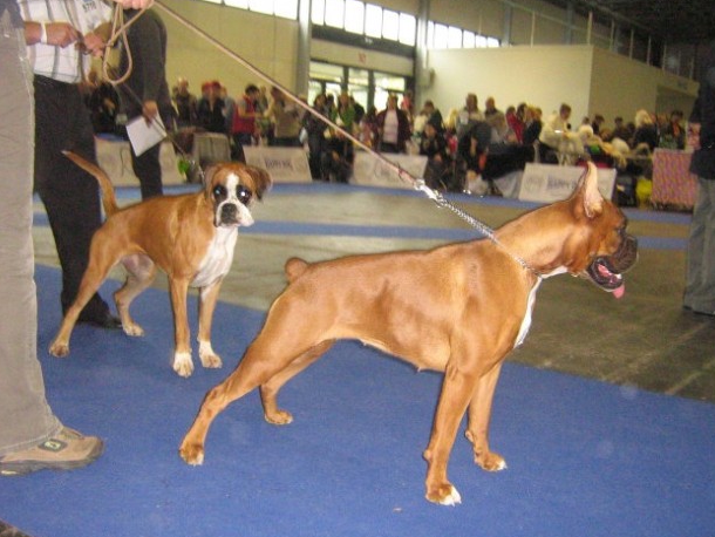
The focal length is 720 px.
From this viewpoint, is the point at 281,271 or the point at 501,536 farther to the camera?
the point at 281,271

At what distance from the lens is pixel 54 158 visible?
431 cm

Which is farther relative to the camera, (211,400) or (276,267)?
(276,267)

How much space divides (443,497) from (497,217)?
9992 mm

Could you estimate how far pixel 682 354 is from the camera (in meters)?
4.79

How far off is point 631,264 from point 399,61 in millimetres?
27795

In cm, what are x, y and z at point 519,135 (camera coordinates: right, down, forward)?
(397, -325, 1759)

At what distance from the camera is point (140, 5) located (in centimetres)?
291

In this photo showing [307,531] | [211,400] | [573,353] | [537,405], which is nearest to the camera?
[307,531]

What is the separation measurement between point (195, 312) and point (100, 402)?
2055mm

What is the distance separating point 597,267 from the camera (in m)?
2.75

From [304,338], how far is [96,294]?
2.58m

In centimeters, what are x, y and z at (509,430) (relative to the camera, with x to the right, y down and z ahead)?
(71, 76, 337)

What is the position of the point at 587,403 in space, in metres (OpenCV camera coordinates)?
(1.21, 0.71, 3.76)

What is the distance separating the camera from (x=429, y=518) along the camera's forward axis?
2499mm

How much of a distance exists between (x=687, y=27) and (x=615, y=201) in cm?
2923

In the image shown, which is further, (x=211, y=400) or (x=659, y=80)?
(x=659, y=80)

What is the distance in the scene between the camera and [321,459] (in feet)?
9.71

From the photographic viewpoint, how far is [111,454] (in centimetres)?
290

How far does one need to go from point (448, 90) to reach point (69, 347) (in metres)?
27.5

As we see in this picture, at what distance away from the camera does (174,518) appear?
2402 millimetres

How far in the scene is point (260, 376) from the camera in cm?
279

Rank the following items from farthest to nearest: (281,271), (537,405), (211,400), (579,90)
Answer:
(579,90)
(281,271)
(537,405)
(211,400)
